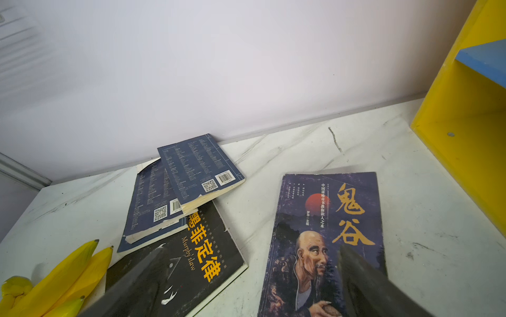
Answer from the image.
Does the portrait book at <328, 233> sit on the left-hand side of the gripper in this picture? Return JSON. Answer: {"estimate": false}
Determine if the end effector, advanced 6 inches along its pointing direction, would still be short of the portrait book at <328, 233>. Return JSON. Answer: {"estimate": false}
